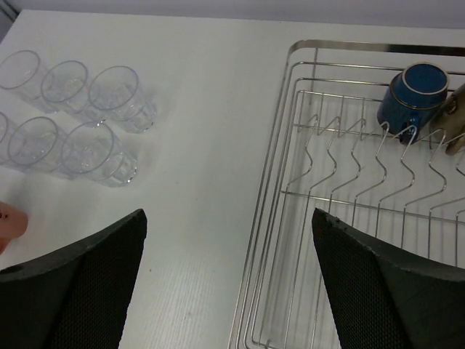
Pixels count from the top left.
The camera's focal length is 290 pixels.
**Question:** Would a small pan to the right move the dish rack near (x=331, y=160) closer to the edge of the picture?
**Answer:** No

**Question:** With pixel x growing to the right, is the gripper's x-coordinate smaller or larger than the dark blue mug near (x=415, y=94)'s in the camera image?
**Answer:** Smaller

